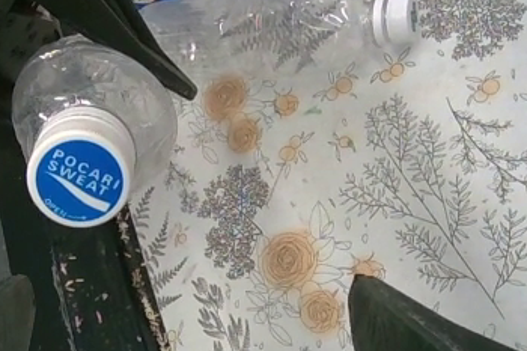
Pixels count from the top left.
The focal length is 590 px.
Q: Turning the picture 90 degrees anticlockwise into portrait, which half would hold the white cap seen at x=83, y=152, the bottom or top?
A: bottom
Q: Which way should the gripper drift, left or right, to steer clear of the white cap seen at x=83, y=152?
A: right
